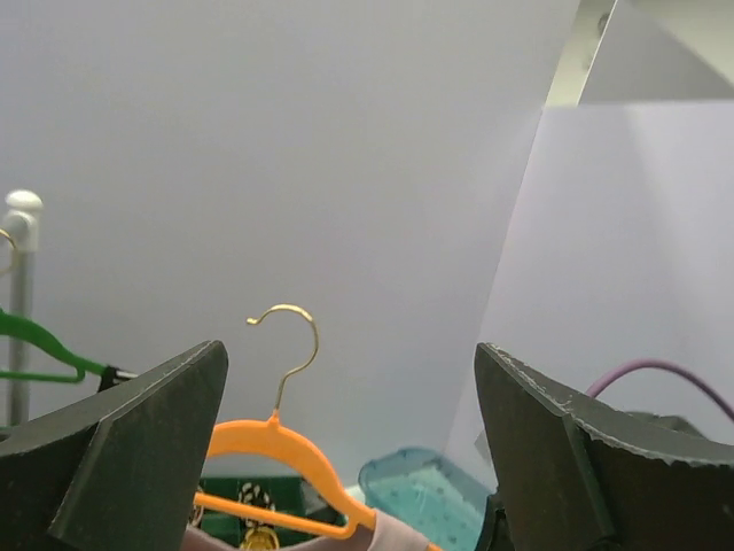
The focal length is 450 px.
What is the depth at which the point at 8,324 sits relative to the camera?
1.383ft

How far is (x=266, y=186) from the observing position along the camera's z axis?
0.720m

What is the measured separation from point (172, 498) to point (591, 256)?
92.3cm

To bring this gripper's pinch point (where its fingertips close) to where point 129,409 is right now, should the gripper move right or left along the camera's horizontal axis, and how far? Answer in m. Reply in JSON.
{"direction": "left", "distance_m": 0.041}

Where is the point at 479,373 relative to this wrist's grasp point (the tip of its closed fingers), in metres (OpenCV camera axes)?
(0.041, 0.005, -0.007)

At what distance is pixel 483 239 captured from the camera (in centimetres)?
102.2

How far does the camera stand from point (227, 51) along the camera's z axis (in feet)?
2.076

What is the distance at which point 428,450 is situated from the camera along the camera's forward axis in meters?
1.061

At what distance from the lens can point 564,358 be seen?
36.65 inches

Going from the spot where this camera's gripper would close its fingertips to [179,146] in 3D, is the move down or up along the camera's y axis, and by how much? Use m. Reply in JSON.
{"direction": "up", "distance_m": 0.215}

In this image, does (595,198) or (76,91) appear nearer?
(76,91)

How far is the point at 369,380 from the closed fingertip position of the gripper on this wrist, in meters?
0.841

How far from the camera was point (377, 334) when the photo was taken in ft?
3.079

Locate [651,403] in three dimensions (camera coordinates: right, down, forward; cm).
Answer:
(49.6, 22.2, 79.0)

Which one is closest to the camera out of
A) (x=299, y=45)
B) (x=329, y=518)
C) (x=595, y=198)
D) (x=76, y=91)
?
(x=76, y=91)

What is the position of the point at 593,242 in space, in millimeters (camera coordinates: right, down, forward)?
(436, -72, 884)

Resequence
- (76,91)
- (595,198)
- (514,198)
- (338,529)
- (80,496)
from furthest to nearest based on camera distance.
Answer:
1. (514,198)
2. (595,198)
3. (76,91)
4. (338,529)
5. (80,496)

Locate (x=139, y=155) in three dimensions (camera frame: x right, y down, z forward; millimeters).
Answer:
(-325, -171, 614)

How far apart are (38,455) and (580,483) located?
0.085m

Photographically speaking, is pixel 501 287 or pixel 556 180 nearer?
pixel 556 180

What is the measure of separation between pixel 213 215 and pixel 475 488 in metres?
0.809

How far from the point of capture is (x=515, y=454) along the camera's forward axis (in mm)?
107

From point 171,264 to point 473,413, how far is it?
80.8cm

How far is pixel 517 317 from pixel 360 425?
0.433 metres

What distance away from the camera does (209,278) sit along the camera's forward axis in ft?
2.343

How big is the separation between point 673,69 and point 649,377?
884mm

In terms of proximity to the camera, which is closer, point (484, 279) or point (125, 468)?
point (125, 468)
